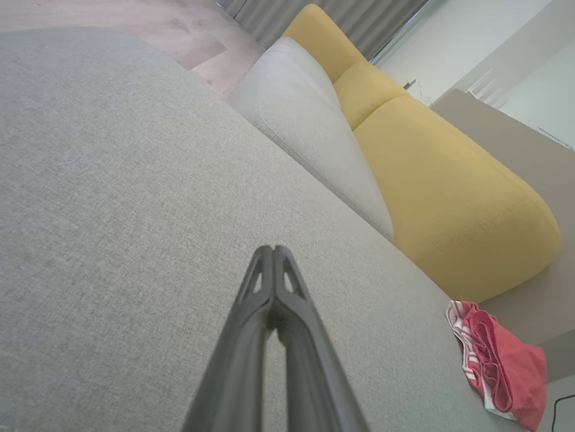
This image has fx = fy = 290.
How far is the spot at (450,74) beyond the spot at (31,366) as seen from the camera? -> 172 centimeters
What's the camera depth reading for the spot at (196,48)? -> 162 centimeters
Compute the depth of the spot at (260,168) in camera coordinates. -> 37 centimeters
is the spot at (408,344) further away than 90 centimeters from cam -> no
